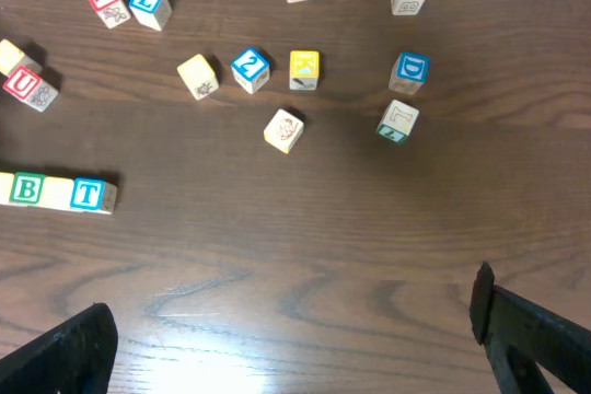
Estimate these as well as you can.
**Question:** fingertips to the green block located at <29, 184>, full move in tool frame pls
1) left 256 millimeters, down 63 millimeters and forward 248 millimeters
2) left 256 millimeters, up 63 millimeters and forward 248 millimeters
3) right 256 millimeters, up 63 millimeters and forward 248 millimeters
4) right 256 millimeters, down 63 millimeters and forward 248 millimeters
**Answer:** 1

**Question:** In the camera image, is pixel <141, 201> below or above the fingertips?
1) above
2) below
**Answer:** 1

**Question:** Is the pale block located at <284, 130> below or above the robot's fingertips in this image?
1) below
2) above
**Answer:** 2

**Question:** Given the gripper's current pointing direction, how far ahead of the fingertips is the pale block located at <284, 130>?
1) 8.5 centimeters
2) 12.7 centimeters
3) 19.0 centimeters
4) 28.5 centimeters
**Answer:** 4

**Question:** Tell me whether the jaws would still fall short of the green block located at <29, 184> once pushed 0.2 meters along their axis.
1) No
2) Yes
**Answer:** 2

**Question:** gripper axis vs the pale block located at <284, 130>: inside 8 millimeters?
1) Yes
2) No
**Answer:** 2

